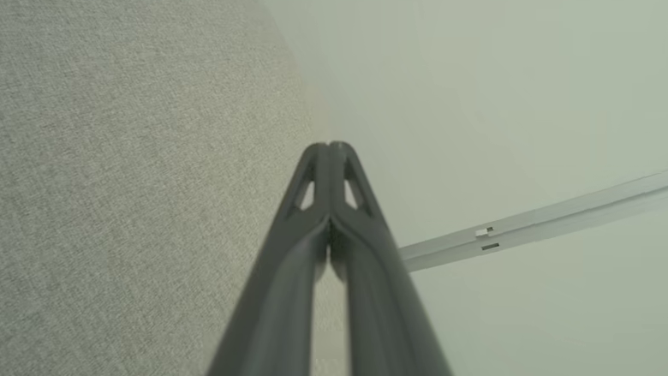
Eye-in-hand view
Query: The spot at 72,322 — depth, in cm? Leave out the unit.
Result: 18.8
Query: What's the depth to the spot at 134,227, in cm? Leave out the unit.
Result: 22.4
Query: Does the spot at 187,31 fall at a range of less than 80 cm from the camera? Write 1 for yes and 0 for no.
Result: 1
